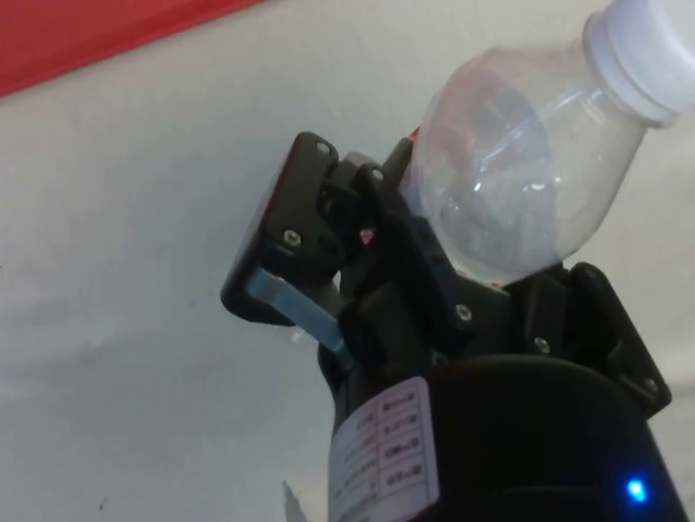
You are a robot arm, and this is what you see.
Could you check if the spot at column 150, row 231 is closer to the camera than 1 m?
Yes.
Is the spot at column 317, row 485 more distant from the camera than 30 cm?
Yes.
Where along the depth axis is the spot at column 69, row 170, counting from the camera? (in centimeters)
40.8 cm.
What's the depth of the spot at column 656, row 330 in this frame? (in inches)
22.5 in.
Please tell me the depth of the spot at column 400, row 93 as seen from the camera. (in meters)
0.418 m.
